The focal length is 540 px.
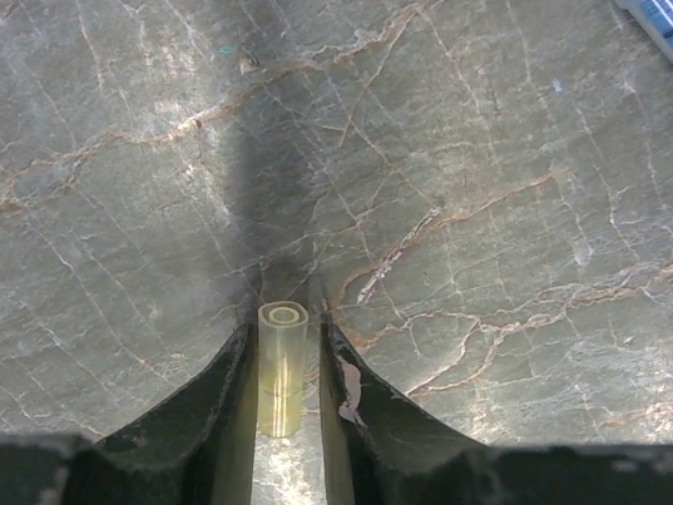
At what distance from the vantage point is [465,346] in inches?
6.03

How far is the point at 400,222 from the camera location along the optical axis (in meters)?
0.136

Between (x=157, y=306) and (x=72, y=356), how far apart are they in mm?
32

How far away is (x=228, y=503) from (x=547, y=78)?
10.8cm

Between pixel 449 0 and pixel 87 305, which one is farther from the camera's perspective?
pixel 87 305

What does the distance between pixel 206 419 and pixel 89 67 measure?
3.26 inches

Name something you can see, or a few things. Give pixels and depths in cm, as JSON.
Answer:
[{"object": "pale yellow cap", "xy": [282, 376], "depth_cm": 14.4}]

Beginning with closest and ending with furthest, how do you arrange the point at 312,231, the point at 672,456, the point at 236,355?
1. the point at 672,456
2. the point at 236,355
3. the point at 312,231

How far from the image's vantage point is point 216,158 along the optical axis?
12.7 cm

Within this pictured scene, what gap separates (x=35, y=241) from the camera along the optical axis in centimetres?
13.3

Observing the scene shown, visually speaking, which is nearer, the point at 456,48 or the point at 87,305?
the point at 456,48

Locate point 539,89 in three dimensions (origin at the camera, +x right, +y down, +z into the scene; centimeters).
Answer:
(4.5, -3.6, 12.5)

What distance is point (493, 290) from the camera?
146 mm

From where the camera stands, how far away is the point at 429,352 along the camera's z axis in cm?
15.4

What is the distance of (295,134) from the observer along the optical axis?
0.126 m

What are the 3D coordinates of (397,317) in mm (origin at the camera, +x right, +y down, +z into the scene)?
(16, 18, 148)

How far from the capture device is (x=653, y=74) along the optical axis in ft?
0.410

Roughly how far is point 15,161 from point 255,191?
0.190 ft
